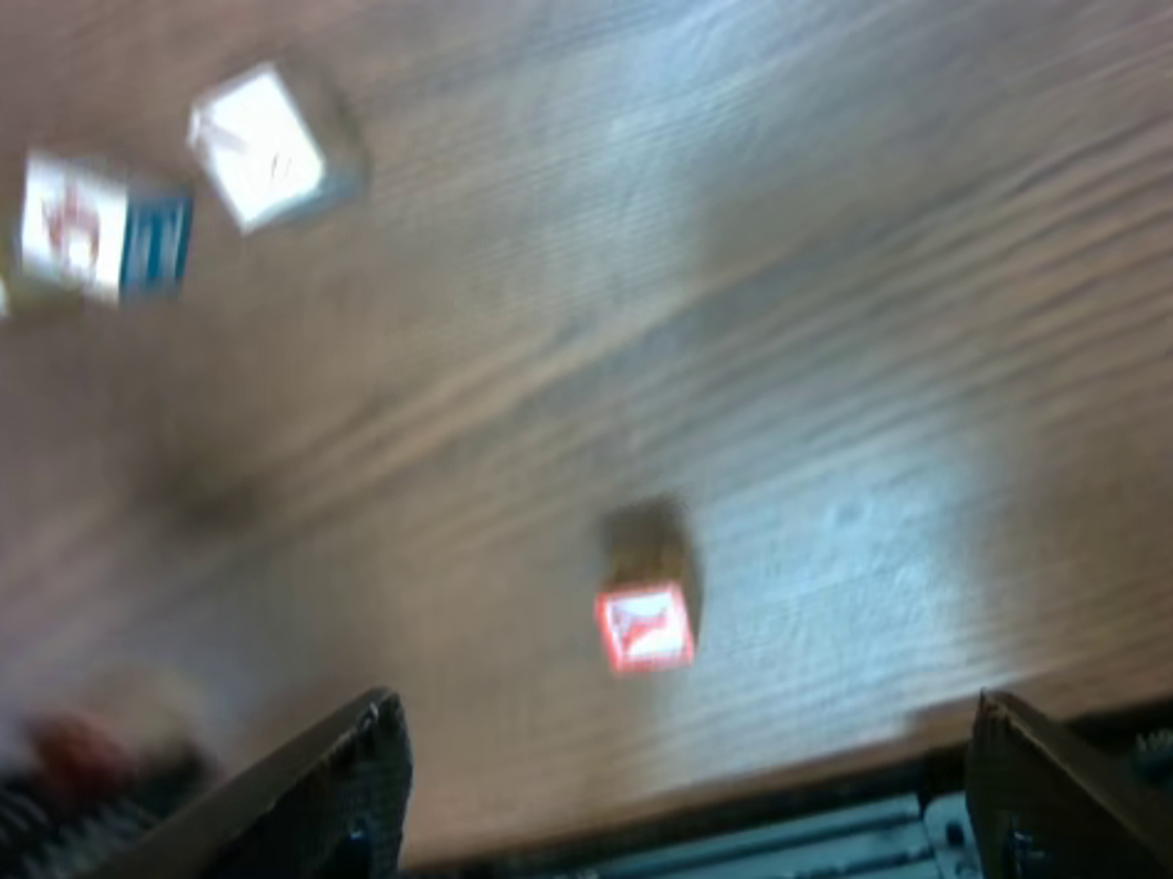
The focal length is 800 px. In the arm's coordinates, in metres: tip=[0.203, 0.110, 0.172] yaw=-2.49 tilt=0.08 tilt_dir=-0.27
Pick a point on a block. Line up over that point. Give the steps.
Block: pixel (272, 137)
Where the gripper would land: (715, 351)
Error right in the image: about -0.124 m
Error up in the image: about 0.066 m
Image right, in the arm's axes = (cos(yaw), sin(yaw)) = (cos(-2.49), sin(-2.49)) = (-0.795, -0.606)
Image up, in the arm's axes = (-sin(yaw), cos(yaw)) = (0.606, -0.795)
Move = error right * image right + error up * image up = -0.124 * (-0.795, -0.606) + 0.066 * (0.606, -0.795) = (0.139, 0.023) m
New position = tip + move = (0.203, 0.110) + (0.139, 0.023) = (0.342, 0.133) m
Length of the move = sqrt(0.139^2 + 0.023^2) = 0.141 m
Lined up before moving (within 0.02 m)? 0.141 >= 0.02, so no
